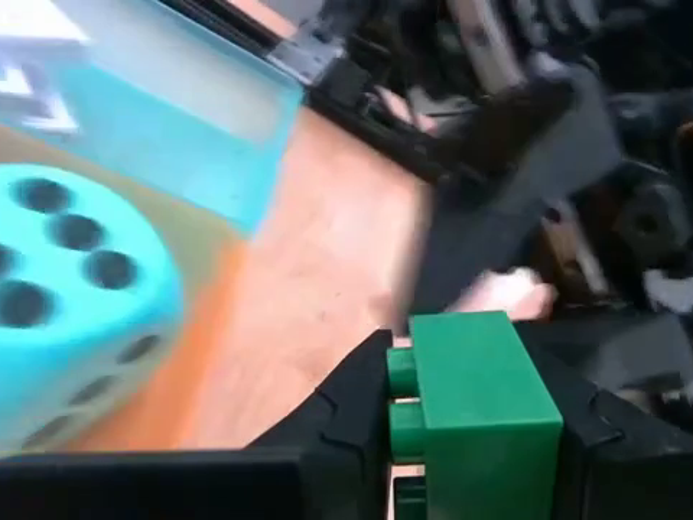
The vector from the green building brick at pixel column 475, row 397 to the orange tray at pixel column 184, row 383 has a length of 19.9 cm.
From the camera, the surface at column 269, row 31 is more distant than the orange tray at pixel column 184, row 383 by 29.0 cm.
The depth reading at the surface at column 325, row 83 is 49.4 cm.
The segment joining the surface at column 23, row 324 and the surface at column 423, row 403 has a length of 12.5 cm.
